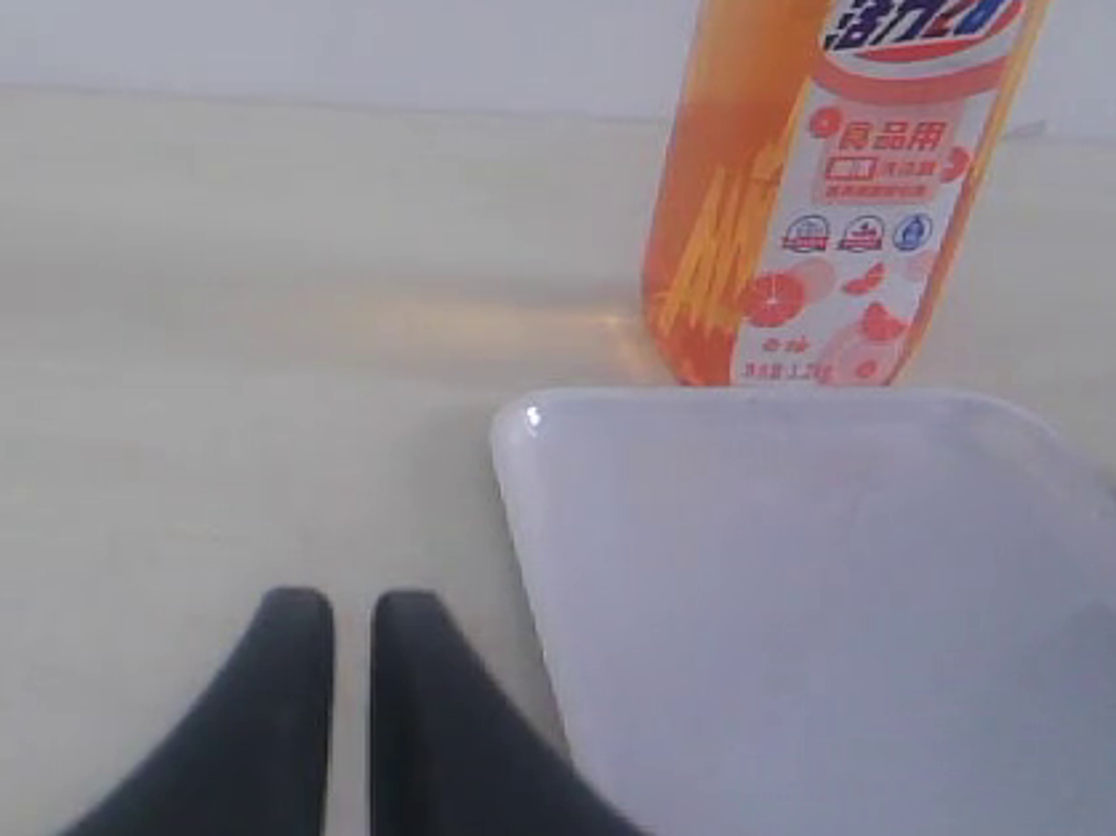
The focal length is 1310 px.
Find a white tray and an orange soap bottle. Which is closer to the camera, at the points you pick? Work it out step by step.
White tray: at (856, 680), depth ≈ 36.3 cm
Orange soap bottle: at (861, 91), depth ≈ 40.6 cm
Compare the depths: 36.3 < 40.6
Answer: white tray
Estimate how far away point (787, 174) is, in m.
0.421
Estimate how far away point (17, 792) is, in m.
0.319
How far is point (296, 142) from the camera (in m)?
0.632
